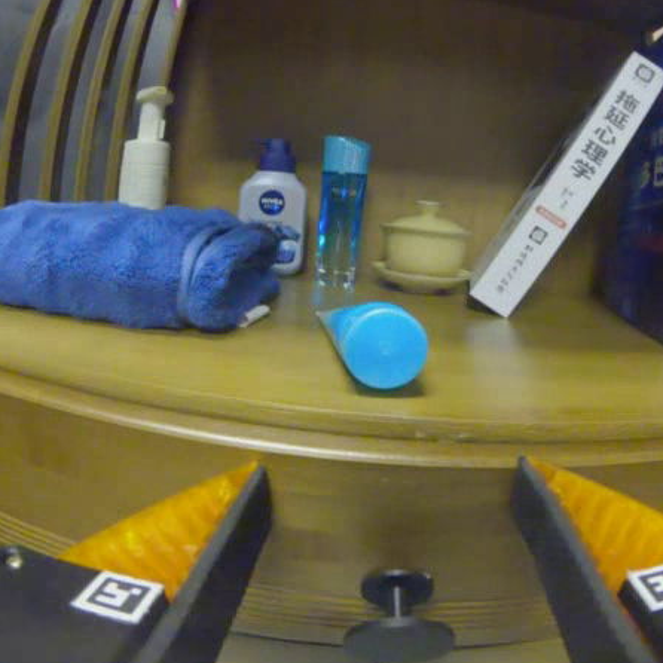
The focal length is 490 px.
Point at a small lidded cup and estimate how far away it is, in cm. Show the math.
Position in the image: (424, 247)
Endpoints: (384, 245), (468, 248)
Size in the image = √((468 - 384)² + (248 - 245)²) = 84 px
True size ≈ 6.7 cm
Depth = focal length × true size / size in the image = 490 × 6.7 / 84 = 39.1 cm
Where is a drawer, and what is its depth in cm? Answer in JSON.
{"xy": [379, 544], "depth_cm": 14.3}
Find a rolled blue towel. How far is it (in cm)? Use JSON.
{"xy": [119, 262], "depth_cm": 20.0}
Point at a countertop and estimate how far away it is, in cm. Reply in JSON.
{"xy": [587, 381], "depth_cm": 20.5}
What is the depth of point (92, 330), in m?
0.200
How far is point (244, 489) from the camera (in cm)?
12.3
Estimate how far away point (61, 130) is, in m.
0.277
